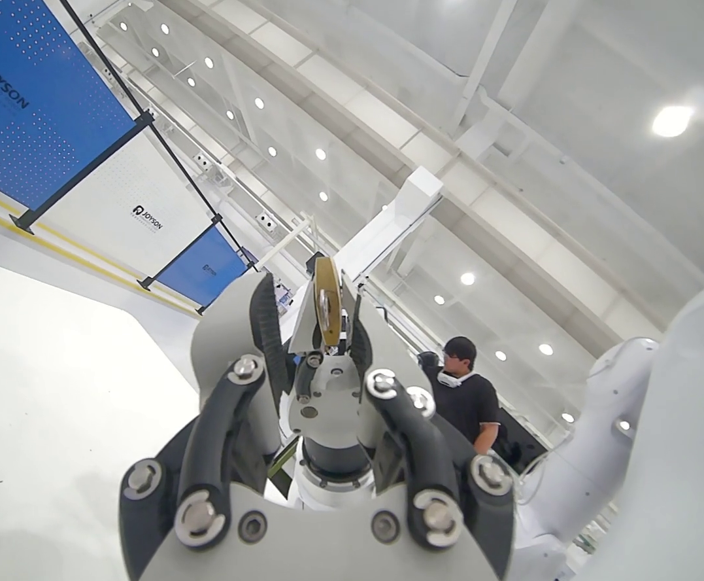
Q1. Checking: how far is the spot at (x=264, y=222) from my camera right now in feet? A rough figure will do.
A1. It's 23 feet away.

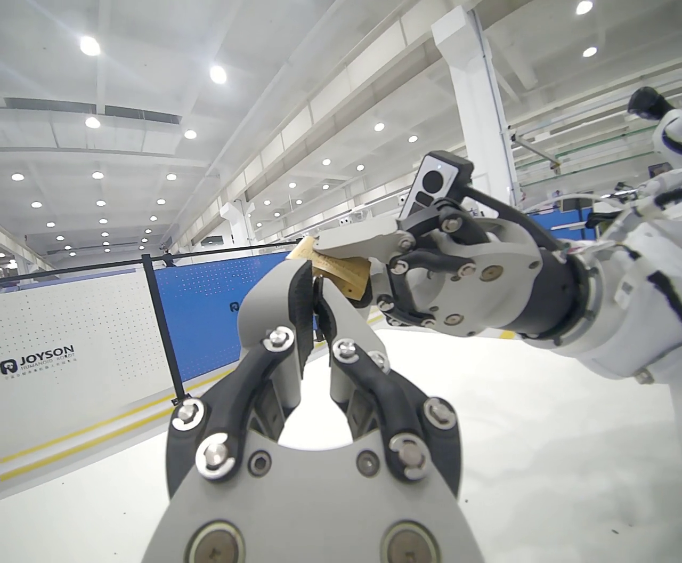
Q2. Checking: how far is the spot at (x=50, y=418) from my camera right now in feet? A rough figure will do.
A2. It's 5 feet away.

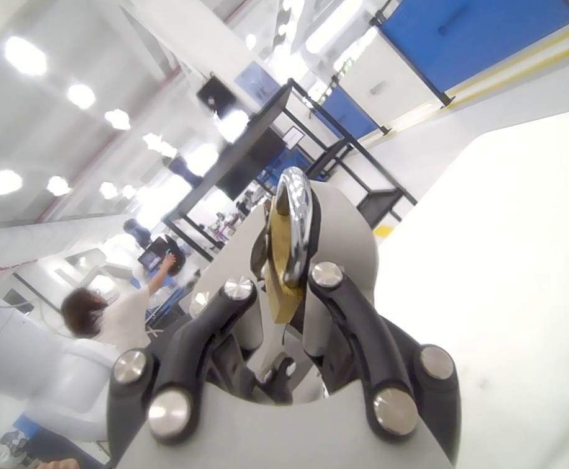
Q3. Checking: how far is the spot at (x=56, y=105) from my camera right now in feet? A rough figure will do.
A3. It's 9 feet away.

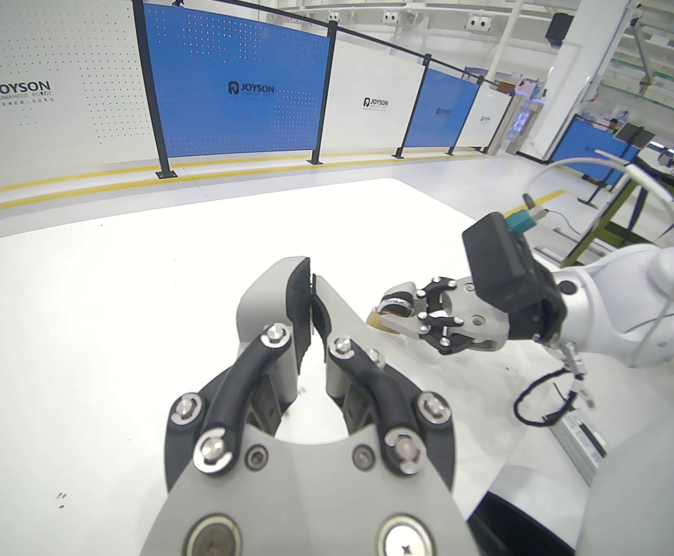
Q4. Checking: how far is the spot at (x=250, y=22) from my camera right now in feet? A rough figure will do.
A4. It's 5 feet away.

